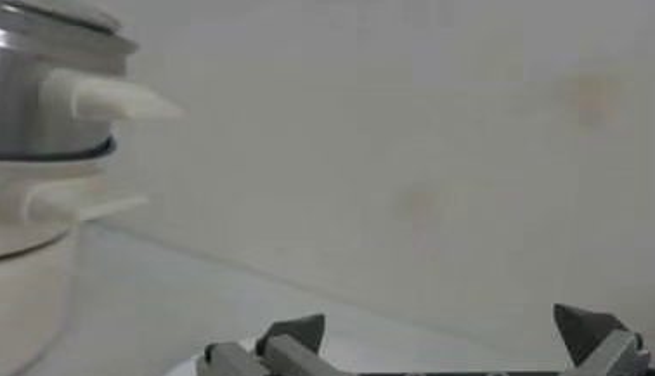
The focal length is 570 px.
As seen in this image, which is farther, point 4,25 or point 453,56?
point 453,56

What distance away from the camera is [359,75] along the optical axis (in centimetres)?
65.9

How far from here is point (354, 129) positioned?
0.667 m

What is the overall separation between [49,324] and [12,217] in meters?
0.114

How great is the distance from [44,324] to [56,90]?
0.555 feet

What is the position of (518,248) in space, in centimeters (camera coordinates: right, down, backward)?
(23.2, 7.3, -66.6)

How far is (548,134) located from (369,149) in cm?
21.2

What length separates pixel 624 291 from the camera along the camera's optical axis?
0.660 m

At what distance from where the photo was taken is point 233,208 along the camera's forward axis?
69.0cm

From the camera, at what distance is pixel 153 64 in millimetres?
689

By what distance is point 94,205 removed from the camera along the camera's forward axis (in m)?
0.334

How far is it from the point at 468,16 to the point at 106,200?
45.5 cm

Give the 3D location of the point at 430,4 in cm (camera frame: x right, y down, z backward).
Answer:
(11.9, -21.0, -64.2)

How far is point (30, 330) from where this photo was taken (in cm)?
38.5

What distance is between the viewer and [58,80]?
315 millimetres

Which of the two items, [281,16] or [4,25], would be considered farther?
[281,16]

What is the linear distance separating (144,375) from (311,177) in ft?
1.009

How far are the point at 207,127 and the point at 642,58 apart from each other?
0.516 meters

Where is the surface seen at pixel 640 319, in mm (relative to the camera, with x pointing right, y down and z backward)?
(390, 165, -662)

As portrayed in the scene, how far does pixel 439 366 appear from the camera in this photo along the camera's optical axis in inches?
22.65
